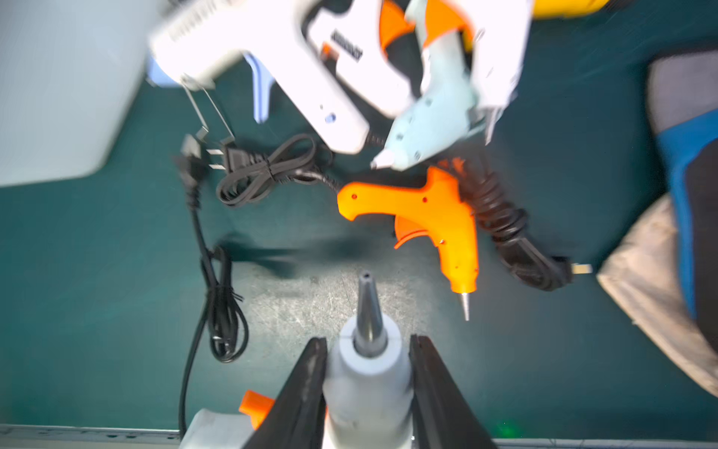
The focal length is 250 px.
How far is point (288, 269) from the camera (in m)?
0.240
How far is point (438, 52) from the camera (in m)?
0.191
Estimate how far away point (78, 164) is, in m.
0.205
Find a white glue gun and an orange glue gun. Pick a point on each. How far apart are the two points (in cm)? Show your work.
White glue gun: at (352, 36), depth ≈ 20.3 cm
Orange glue gun: at (430, 211), depth ≈ 20.3 cm
Difference across the image ≈ 14.5 cm
Depth difference = 20.3 - 20.3 = 0.0 cm
Total distance = sqrt(difference across the image^2 + depth difference^2) = sqrt(14.5^2 + 0.0^2) = 14.5 cm
